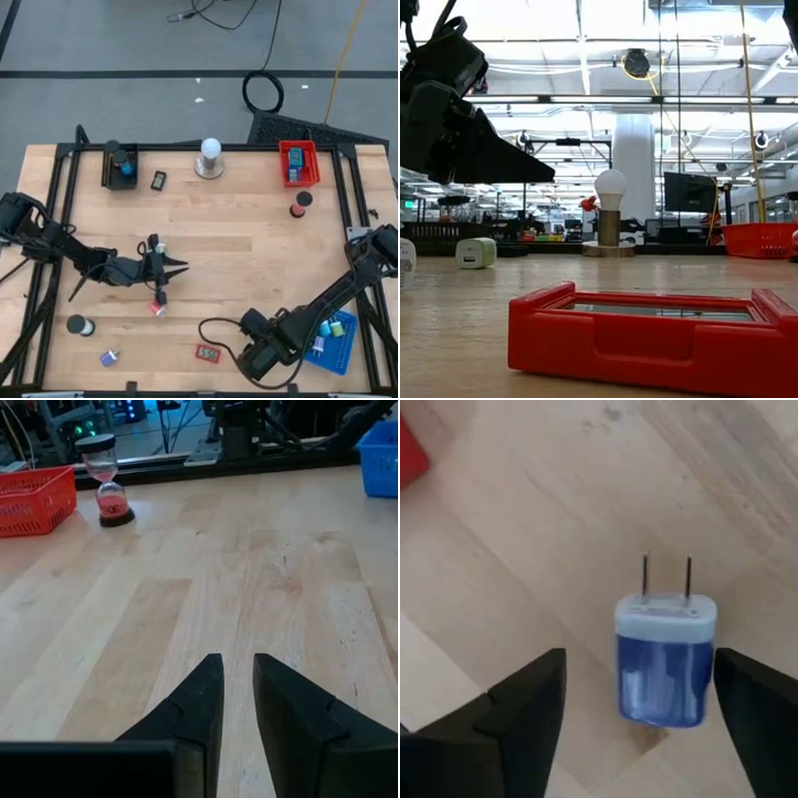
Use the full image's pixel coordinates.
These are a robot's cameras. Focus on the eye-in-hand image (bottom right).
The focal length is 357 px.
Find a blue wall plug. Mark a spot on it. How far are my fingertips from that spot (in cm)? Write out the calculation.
Where the fingertips would meet: pixel (639, 661), depth: about 10.9 cm
Blue wall plug: pixel (664, 660), depth: about 9.6 cm
Forward = object depth - fingertip depth = 9.6 - 10.9 = -1.3 cm
Right of the fingertips: about 0.5 cm
Down from the fingertips: about -0.2 cm
Total distance = sqrt(forward^2 + right^2 + down^2) = sqrt((-1.3)^2 + 0.5^2 + (-0.2)^2) = 1.4 cm
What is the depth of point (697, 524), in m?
0.12
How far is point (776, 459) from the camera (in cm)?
10.9
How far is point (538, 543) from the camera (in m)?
0.13
